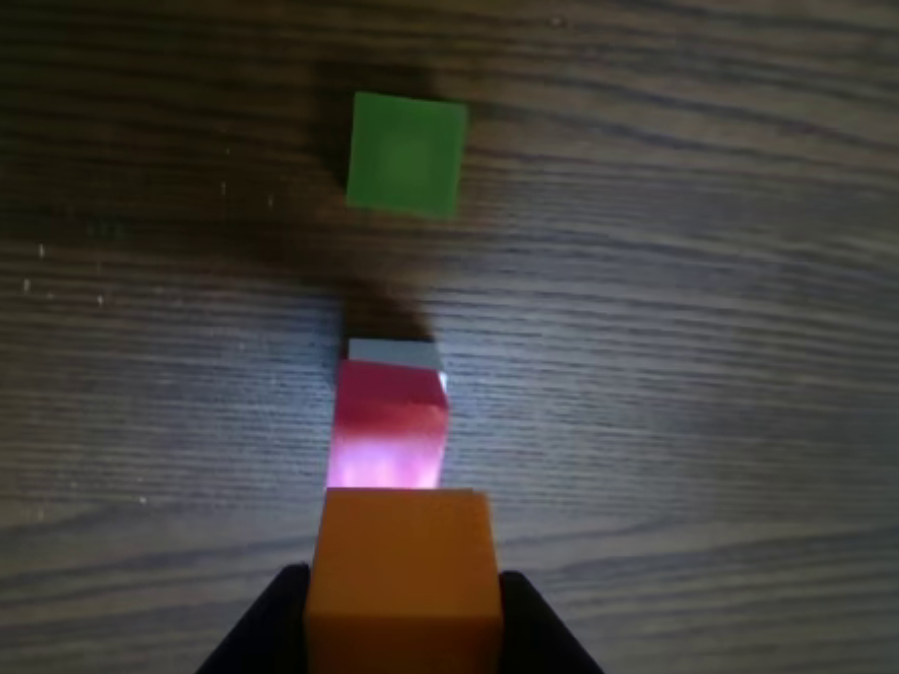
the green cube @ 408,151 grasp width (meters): 0.025
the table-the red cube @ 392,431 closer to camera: red cube
